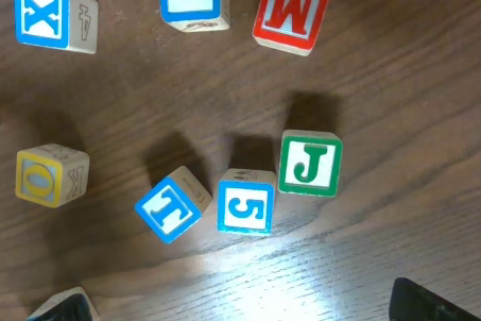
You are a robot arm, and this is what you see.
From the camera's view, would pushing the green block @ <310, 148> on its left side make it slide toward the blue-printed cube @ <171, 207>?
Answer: no
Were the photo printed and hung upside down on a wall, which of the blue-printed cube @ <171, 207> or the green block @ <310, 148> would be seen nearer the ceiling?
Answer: the blue-printed cube
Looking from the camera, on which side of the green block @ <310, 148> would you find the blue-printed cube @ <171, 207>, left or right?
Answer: left
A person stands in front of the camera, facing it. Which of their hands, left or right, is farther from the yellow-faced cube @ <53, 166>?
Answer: left
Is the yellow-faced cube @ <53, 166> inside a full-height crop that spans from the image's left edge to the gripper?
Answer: yes
